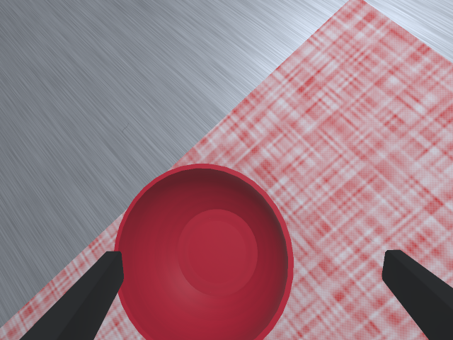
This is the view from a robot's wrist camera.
Relative to the camera, the surface at (150, 39) sits at a depth of 269 mm.
The estimated distance from the bowl near (204, 257) to the surface at (253, 2) is 210 mm.
The bowl near (204, 257) appears at a camera distance of 215 mm.
From the viewpoint of this photo, the surface at (276, 37) is 235 mm away.
The distance from the surface at (276, 37) to the surface at (150, 39) is 115 mm.
In this image, the depth of the surface at (253, 2) is roughly 247 mm.
From the lens, the surface at (230, 324) is about 187 mm away.
The range from the camera to the surface at (421, 183) is 189 mm.
